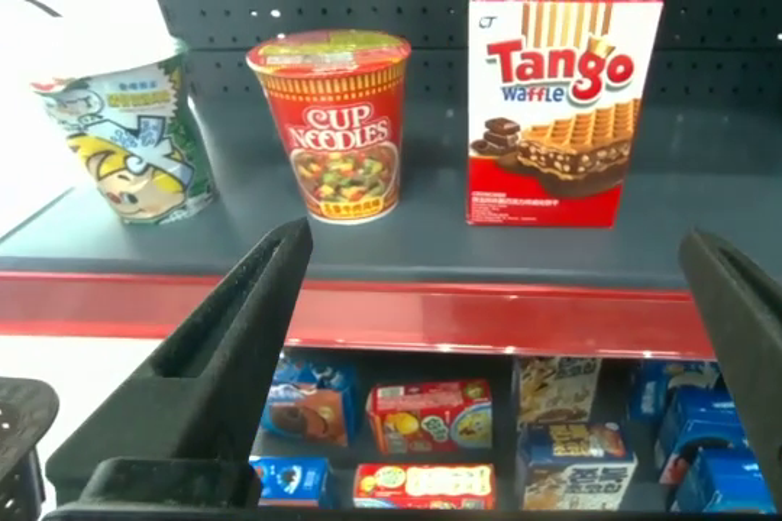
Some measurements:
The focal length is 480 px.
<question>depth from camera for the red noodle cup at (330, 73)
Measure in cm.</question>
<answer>24.7 cm</answer>
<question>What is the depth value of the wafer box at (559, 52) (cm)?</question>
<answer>24.7 cm</answer>
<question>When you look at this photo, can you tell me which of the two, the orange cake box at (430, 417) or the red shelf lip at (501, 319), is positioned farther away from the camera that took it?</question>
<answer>the orange cake box</answer>
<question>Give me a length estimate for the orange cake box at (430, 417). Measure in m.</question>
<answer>0.150 m</answer>
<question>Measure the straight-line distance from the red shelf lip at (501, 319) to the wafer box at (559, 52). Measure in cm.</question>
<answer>14.7 cm</answer>
